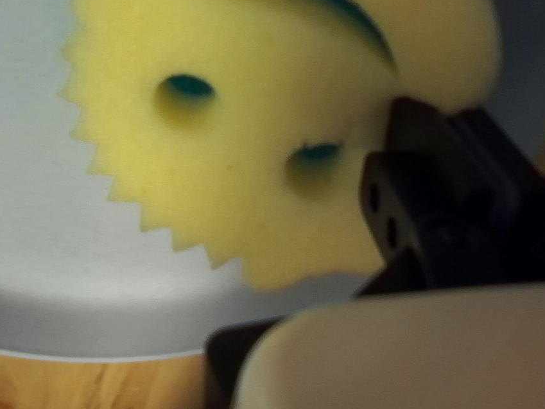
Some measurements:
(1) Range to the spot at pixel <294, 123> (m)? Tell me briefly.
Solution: The camera sees the spot at pixel <294, 123> at a depth of 0.157 m.
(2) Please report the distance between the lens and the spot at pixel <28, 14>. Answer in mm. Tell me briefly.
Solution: The camera sees the spot at pixel <28, 14> at a depth of 177 mm.
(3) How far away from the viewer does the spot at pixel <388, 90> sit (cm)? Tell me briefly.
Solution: From the lens, the spot at pixel <388, 90> is about 15.2 cm away.
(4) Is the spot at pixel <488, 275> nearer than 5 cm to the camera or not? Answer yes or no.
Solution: No.
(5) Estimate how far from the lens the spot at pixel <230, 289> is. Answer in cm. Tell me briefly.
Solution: From the lens, the spot at pixel <230, 289> is about 26.6 cm away.
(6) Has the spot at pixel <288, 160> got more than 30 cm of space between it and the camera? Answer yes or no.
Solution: No.
